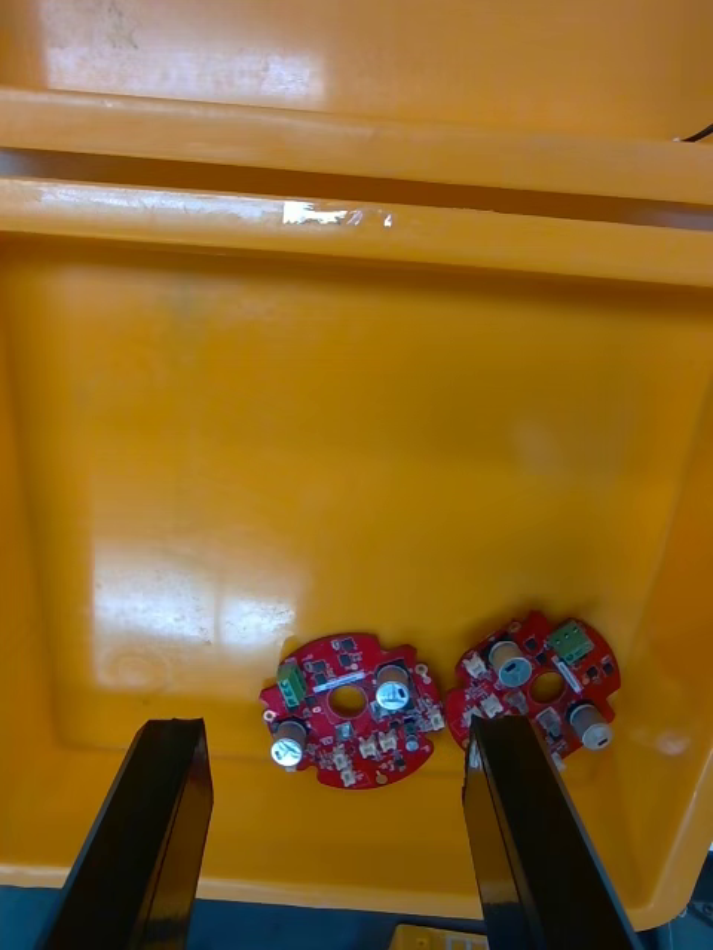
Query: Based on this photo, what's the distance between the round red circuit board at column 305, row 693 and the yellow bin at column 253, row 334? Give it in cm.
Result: Going straight from the round red circuit board at column 305, row 693 to the yellow bin at column 253, row 334 covers 17.8 centimetres.
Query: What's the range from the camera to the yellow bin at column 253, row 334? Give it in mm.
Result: The distance from the camera to the yellow bin at column 253, row 334 is 242 millimetres.
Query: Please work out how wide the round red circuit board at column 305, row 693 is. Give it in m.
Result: In reality, the round red circuit board at column 305, row 693 is 0.090 metres wide.
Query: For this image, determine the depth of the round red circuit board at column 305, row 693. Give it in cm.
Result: Seen from the camera, the round red circuit board at column 305, row 693 lies at a depth of 29.2 centimetres.
